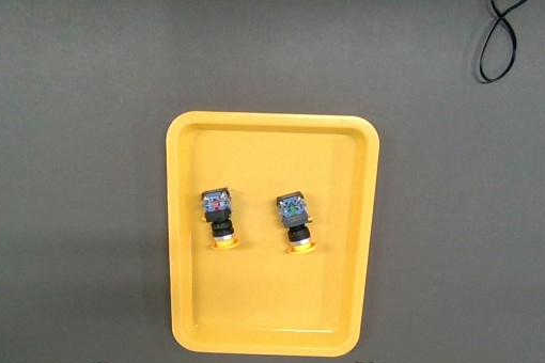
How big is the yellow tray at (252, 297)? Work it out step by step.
Actual span: about 33.4 cm
Opposite edges: (266, 354), (273, 115)
Span in the image = sqrt((273 - 266)^2 + (354 - 115)^2) = 239 px
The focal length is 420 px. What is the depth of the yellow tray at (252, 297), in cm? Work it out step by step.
Distance = focal length * actual span / span in the image = 420 * 33.4 / 239 = 58.7 cm
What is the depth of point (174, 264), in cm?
56.2
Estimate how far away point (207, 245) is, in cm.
57.9
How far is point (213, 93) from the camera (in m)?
0.526
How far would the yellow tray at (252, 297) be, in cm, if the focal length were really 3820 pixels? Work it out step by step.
Distance = focal length * actual span / span in the image = 3820 * 33.4 / 239 = 533.8 cm
